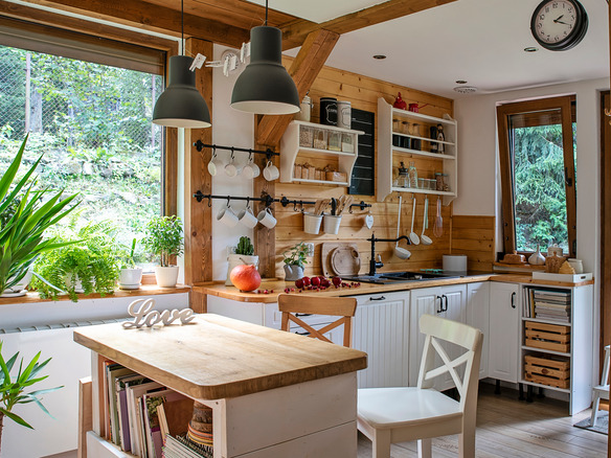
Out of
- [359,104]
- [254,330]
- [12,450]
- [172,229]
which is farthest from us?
[359,104]

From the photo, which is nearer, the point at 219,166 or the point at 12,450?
the point at 12,450

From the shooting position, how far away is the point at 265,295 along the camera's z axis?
10.8ft

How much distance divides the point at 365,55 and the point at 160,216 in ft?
5.75

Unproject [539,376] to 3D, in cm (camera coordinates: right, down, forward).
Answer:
(172, 109, 435)

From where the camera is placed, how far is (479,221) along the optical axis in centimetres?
519

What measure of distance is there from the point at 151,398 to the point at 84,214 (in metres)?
1.65

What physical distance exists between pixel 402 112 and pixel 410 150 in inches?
12.1

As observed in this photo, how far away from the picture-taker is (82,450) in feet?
7.84

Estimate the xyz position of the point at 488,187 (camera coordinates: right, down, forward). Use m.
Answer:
(1.57, -0.36, 5.12)

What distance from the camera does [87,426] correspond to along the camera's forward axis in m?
2.39

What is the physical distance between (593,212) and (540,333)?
103cm

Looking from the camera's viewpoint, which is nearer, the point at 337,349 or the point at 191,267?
the point at 337,349

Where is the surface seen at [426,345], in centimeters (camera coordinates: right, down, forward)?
(52, 50, 258)

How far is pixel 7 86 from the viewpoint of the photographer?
3.18 m

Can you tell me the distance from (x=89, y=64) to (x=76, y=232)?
97 cm

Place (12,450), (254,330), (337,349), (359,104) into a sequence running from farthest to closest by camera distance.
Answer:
(359,104)
(12,450)
(254,330)
(337,349)

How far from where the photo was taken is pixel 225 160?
385 cm

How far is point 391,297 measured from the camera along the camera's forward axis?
389cm

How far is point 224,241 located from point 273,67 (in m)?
1.93

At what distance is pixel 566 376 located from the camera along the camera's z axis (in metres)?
4.22

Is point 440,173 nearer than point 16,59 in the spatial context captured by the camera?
No

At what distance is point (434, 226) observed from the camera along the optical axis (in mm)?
5223
